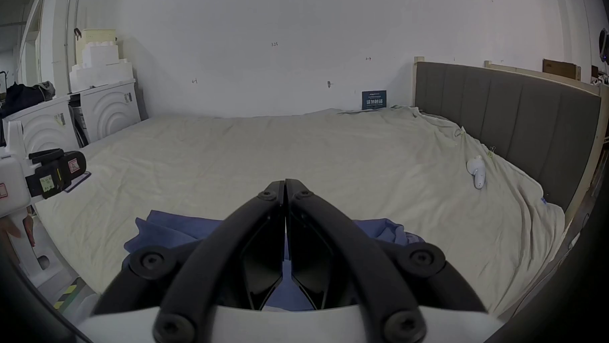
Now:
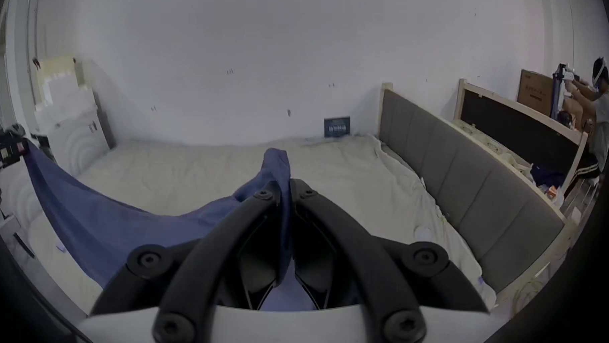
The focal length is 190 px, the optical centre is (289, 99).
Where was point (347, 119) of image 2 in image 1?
[383, 92]
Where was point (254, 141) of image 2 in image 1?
[293, 112]
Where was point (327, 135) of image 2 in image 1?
[365, 107]
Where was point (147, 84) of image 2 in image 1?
[190, 57]
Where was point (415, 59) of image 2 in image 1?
[441, 38]
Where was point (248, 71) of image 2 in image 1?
[291, 43]
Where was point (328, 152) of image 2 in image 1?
[368, 117]
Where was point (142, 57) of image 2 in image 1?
[187, 32]
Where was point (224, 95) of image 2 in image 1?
[267, 66]
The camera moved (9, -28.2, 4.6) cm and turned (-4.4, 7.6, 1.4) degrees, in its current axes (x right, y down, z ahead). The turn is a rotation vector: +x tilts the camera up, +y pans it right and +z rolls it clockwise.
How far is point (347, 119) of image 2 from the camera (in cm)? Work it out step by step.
In image 1: (383, 92)
Lens distortion: too large to triangulate
Depth by eye ≈ 120.1 cm
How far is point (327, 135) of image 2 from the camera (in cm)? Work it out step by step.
In image 1: (365, 107)
Lens distortion: small
With the camera's turn undone = (365, 107) rotated by (4.4, -7.6, -1.4) degrees = (337, 91)
Disparity in y = 91 - 135 = -44 px
Pixels from centre = 91 - 99 = -8 px
Depth = (focal length × move down - pixels from centre × move ahead) / disparity = (190 × (-28.2) - (-8) × 4.6) / (-44) = (-5358 - (-36.8)) / (-44) = -5321.2 / (-44) = 120.9 cm
